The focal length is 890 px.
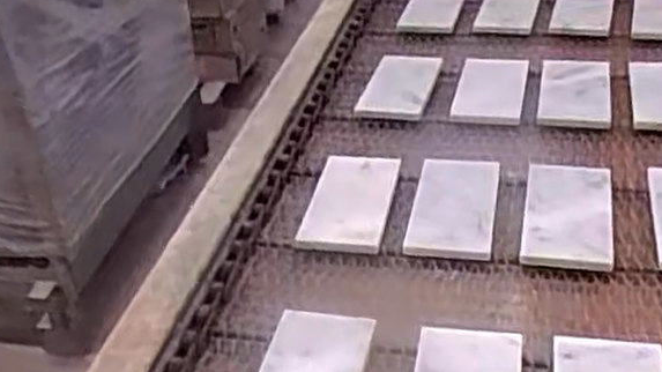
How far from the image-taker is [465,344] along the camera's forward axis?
69.9cm

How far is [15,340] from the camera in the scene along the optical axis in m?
1.913

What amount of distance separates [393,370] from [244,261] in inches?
7.81

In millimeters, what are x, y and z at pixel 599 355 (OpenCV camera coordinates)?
(202, 128, 677)

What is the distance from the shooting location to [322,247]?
2.726 feet

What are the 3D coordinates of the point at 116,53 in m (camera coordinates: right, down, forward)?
(-0.474, -0.292, 1.947)

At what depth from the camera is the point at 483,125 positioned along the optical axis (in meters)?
1.035

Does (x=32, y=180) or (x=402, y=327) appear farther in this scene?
(x=32, y=180)

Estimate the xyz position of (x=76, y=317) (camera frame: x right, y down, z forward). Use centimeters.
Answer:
(-53.6, 27.6, 185.1)

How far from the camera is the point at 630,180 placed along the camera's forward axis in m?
0.932

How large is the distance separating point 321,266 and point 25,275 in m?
1.175

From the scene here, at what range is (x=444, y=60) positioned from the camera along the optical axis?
117.3 centimetres

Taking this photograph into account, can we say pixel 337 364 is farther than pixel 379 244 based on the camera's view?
No

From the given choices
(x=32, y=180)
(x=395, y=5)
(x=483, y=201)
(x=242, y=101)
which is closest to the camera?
(x=483, y=201)

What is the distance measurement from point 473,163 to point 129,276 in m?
1.182

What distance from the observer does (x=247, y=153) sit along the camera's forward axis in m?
0.991

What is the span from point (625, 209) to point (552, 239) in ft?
0.374

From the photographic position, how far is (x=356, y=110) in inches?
42.02

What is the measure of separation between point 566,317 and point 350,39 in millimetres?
641

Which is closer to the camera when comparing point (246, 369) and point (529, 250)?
point (246, 369)

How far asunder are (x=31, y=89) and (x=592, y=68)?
0.982m

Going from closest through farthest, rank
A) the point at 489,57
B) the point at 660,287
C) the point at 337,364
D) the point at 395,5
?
the point at 337,364, the point at 660,287, the point at 489,57, the point at 395,5

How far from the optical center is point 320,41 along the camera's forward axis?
1295 millimetres
